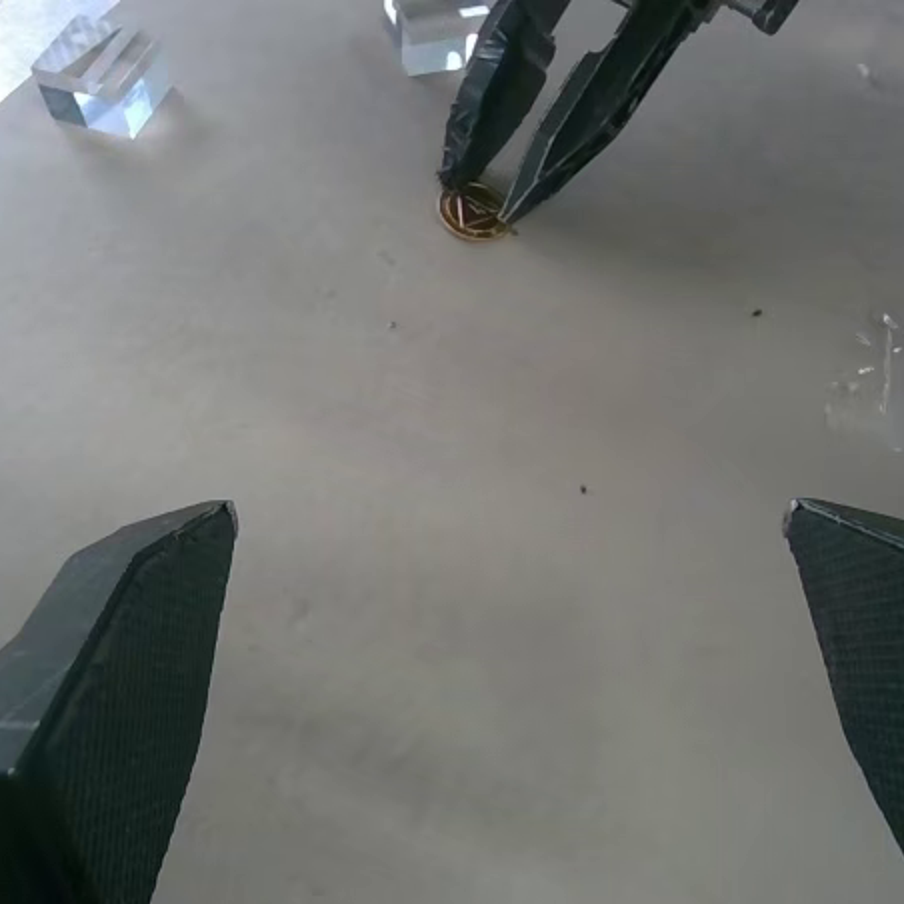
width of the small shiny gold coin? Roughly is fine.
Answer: 2 cm.
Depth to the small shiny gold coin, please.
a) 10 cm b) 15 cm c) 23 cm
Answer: c
